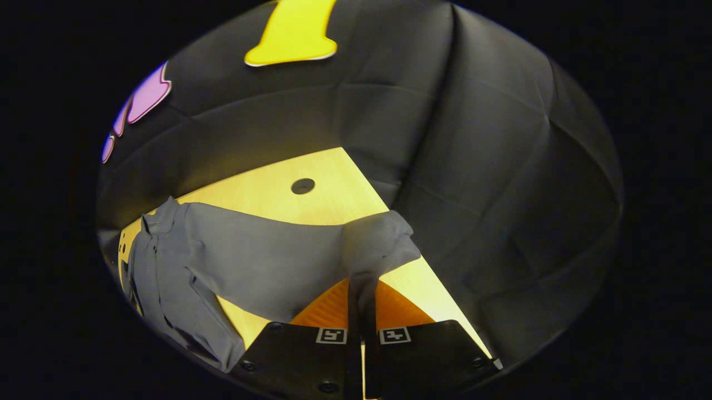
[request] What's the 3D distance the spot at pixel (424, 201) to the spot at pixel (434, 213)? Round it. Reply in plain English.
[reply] The distance of the spot at pixel (424, 201) from the spot at pixel (434, 213) is about 0.06 metres.
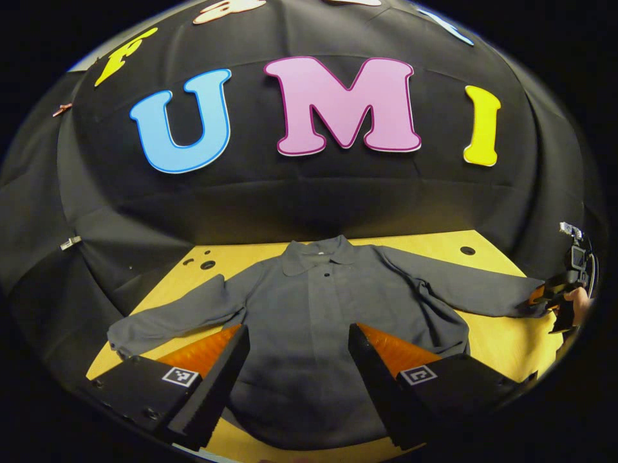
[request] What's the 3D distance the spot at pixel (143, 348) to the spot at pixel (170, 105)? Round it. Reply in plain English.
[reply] The distance of the spot at pixel (143, 348) from the spot at pixel (170, 105) is about 0.70 metres.
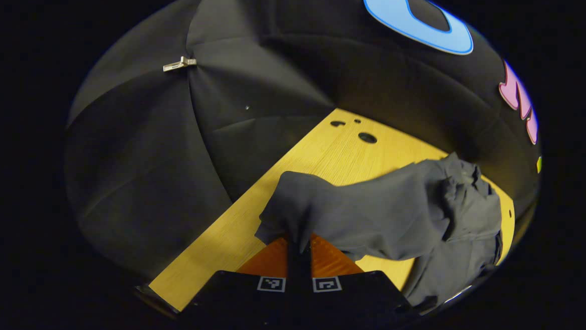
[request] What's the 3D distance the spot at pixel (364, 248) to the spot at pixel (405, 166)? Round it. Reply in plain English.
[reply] The distance of the spot at pixel (364, 248) from the spot at pixel (405, 166) is about 0.22 metres.
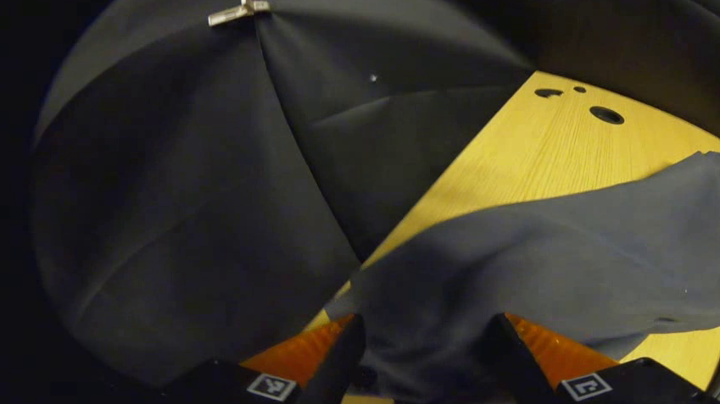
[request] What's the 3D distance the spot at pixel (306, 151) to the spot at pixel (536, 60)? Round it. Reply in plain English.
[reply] The distance of the spot at pixel (306, 151) from the spot at pixel (536, 60) is about 0.48 metres.
